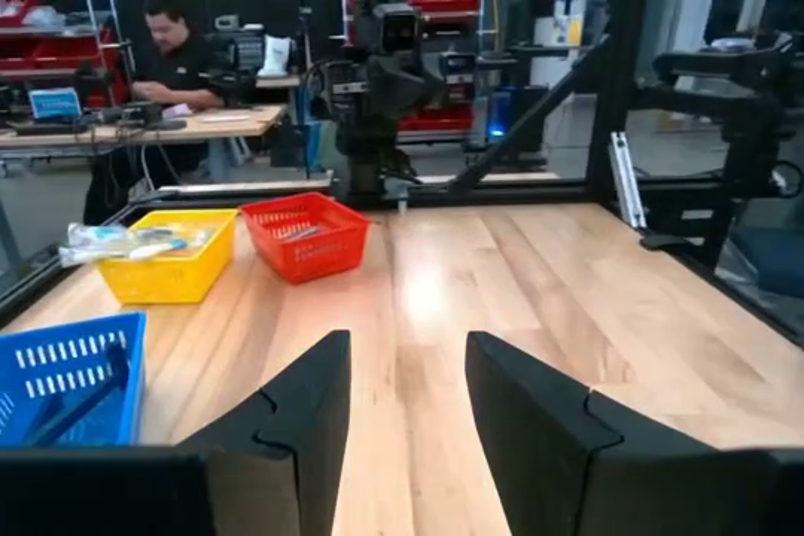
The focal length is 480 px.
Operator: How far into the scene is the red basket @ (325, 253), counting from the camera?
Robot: 20.8 inches
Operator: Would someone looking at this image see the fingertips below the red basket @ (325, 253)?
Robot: yes
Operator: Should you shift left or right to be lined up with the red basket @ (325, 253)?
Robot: left
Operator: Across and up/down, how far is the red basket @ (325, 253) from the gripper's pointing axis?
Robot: 2.3 inches to the left / 4.2 inches down
